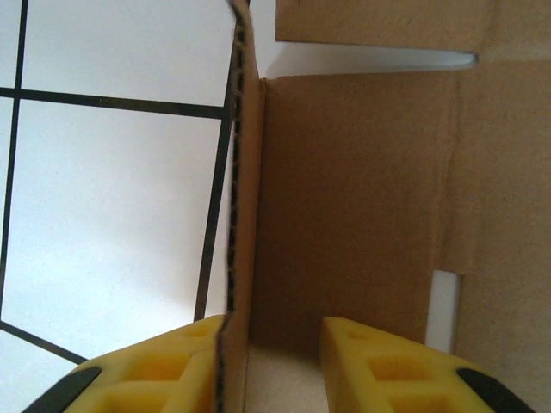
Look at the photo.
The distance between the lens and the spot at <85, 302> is 5.2 inches.
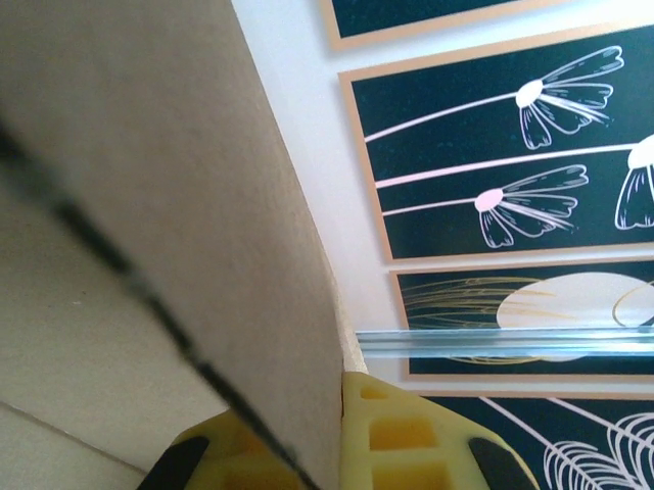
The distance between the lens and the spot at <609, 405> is 26.9 inches.
